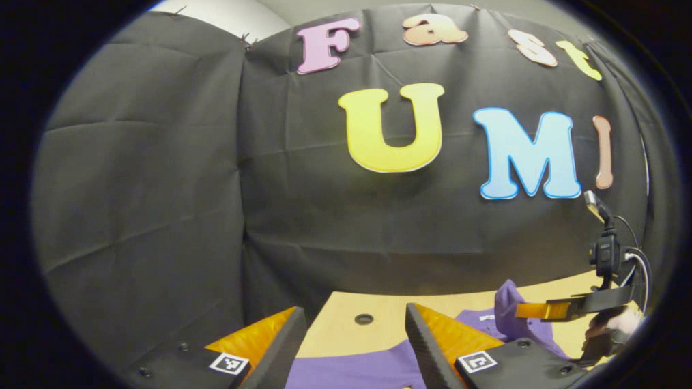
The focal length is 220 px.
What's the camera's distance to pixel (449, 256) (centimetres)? 67 centimetres.
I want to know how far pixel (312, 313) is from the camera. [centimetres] 90 centimetres.
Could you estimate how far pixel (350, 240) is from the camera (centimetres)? 80 centimetres.
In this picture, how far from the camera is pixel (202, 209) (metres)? 0.77 metres.
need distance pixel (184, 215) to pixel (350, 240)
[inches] 26 inches.
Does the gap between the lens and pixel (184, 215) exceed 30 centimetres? Yes.
